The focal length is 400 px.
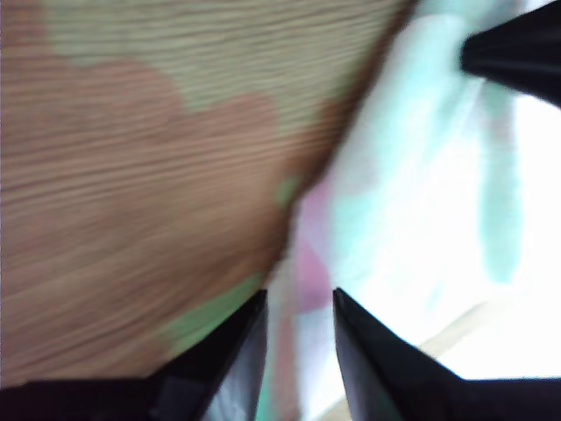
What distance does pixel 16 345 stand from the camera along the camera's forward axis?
0.106m

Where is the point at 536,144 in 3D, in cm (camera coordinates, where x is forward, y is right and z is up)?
(22.7, 14.2, 4.0)

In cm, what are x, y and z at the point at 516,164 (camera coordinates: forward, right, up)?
(21.6, 12.4, 2.8)

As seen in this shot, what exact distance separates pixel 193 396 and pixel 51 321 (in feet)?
0.214

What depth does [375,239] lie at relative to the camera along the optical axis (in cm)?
17.3

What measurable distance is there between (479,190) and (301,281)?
0.116 m

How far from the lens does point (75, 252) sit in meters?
0.107

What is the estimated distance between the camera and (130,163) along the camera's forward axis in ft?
0.354

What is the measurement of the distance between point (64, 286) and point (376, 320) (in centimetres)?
8.5

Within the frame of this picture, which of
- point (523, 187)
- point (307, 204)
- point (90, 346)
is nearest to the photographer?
point (90, 346)

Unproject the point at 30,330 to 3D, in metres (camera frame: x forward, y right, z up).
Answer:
(0.107, -0.069, -0.031)

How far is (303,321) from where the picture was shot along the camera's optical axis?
0.163 m

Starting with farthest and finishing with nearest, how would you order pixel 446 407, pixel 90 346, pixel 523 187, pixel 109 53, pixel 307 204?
pixel 523 187 > pixel 307 204 > pixel 90 346 > pixel 109 53 > pixel 446 407

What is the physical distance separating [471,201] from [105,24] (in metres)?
0.186

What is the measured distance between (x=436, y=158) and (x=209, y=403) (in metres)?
0.146

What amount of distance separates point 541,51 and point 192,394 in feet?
0.537

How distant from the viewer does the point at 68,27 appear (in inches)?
3.56

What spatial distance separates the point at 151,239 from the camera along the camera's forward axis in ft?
0.389

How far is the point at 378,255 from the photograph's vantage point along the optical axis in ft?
0.585

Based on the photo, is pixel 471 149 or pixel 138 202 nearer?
pixel 138 202

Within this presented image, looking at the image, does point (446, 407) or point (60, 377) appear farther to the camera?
point (60, 377)

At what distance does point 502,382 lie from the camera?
0.185 feet

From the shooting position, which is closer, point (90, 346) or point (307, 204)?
point (90, 346)
